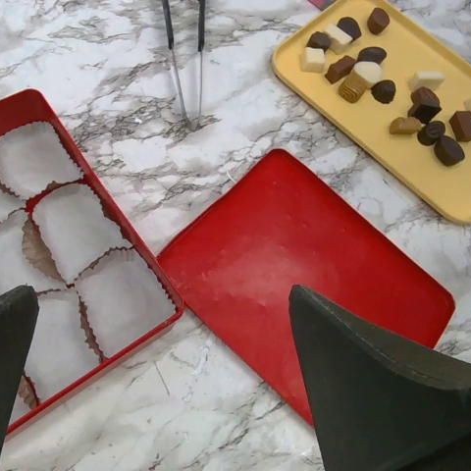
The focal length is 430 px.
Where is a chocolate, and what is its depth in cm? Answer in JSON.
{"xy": [463, 125], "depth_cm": 50.5}
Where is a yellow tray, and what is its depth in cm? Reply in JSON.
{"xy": [460, 188], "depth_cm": 48.9}
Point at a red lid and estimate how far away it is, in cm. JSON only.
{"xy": [281, 235], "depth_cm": 43.4}
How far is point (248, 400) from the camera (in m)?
0.374
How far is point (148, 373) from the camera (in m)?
0.370
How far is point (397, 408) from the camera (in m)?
0.076
